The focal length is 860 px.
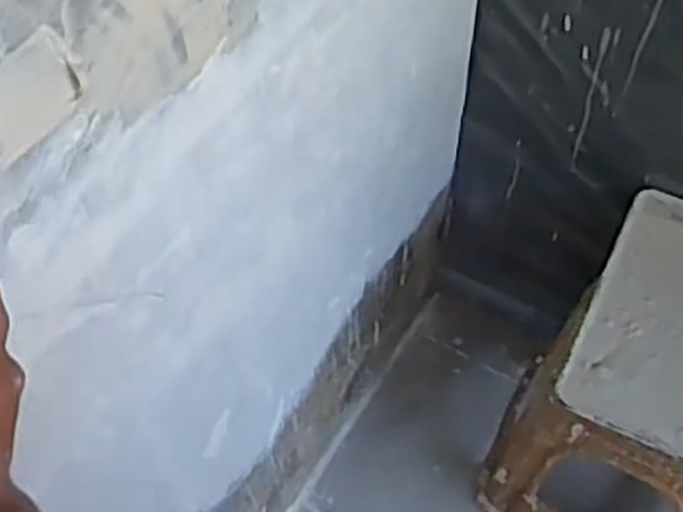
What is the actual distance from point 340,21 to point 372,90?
0.16 m

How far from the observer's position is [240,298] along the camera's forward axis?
87.7 cm

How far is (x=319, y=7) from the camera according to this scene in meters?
0.72

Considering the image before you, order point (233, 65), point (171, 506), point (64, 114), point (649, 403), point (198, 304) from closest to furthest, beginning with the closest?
point (64, 114), point (233, 65), point (198, 304), point (171, 506), point (649, 403)

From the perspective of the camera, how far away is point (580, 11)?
102.5 centimetres

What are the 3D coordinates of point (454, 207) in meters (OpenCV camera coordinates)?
(0.189, -0.084, 1.446)

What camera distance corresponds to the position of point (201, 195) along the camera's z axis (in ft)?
2.29

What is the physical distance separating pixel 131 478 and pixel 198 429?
11.9cm

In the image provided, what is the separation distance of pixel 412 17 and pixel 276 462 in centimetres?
68.0

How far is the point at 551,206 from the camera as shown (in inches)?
52.55

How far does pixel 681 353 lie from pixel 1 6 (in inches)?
37.34

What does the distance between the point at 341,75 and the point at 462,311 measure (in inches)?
35.13

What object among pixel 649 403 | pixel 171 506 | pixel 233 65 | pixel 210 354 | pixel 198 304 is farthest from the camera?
pixel 649 403

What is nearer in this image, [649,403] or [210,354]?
[210,354]

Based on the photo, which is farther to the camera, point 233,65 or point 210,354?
point 210,354

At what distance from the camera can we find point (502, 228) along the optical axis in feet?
4.70

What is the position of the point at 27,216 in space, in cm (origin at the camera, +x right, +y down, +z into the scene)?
(-19.3, -2.5, 52.5)

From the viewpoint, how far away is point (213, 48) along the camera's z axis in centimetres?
61.2

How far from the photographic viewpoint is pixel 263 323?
97.9 cm

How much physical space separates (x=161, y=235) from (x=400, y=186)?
1.902ft

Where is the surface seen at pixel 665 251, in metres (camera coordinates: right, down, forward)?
(0.432, -0.008, 1.158)

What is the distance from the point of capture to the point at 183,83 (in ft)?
1.97
